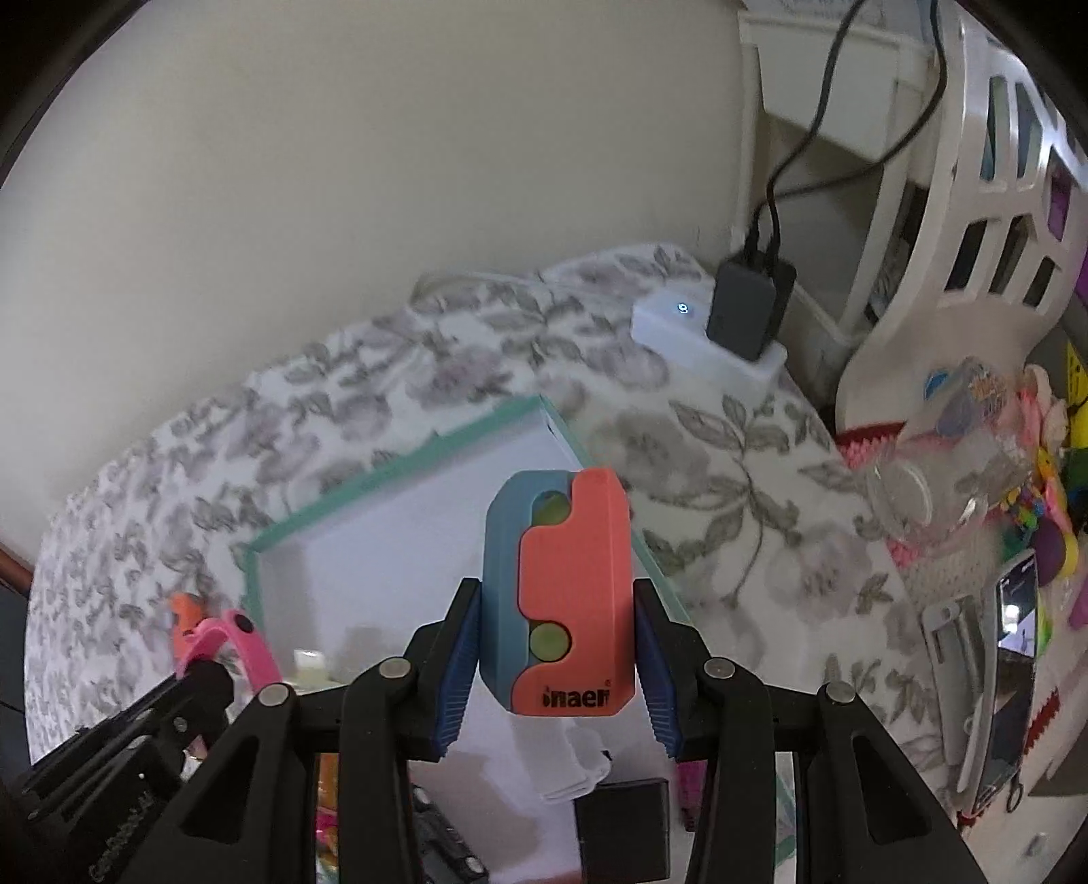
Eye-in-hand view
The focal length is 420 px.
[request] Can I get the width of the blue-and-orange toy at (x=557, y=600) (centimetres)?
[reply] 4.1 cm
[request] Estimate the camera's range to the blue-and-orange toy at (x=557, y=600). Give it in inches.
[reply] 4.2 in
